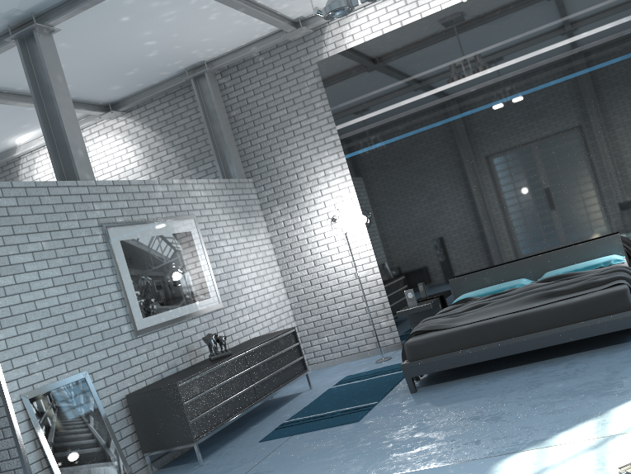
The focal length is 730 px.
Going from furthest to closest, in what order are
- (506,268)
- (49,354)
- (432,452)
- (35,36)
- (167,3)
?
1. (506,268)
2. (167,3)
3. (35,36)
4. (49,354)
5. (432,452)

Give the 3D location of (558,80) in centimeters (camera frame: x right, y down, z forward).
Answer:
(252, -162, 754)

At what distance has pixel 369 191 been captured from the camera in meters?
8.43

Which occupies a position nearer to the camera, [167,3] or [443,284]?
[167,3]

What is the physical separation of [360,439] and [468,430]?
88 cm

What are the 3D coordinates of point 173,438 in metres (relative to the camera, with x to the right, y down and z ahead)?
(-1.11, 1.58, 5.77)

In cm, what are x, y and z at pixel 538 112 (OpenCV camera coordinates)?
(234, -131, 764)

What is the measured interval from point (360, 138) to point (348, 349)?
2538 mm

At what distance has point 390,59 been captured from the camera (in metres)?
8.21

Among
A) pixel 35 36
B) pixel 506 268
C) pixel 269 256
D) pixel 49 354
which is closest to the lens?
pixel 49 354

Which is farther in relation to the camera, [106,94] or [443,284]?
[106,94]

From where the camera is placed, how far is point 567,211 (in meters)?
7.61

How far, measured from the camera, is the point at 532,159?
7700mm

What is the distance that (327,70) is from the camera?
27.9 ft

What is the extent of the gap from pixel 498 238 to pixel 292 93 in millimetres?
3015

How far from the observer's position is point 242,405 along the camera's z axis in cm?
649

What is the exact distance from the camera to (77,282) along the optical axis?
5.88 m

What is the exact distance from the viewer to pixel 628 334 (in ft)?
18.6

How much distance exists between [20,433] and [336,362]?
453cm

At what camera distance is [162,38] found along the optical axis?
783 centimetres

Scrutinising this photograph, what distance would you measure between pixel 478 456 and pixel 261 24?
19.1ft

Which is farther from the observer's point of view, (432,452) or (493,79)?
(493,79)

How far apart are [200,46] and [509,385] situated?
5285 millimetres
